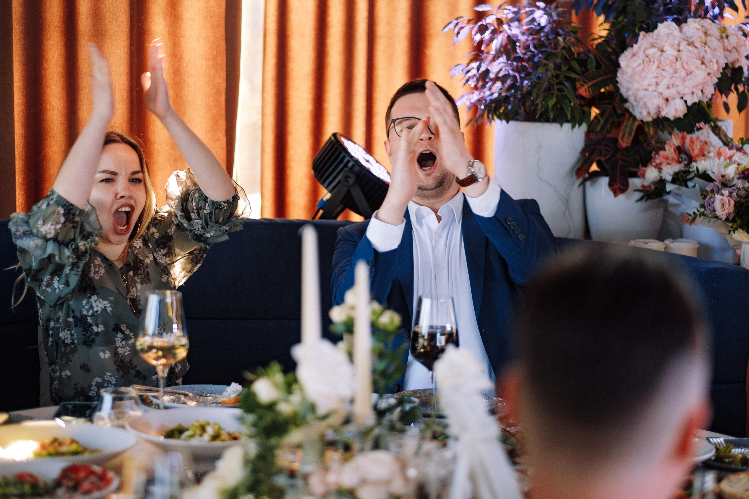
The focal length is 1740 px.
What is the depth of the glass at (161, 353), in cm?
296.6
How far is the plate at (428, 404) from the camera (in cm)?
308.9
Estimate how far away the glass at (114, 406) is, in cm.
286.6
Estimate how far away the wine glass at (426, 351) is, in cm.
300.6
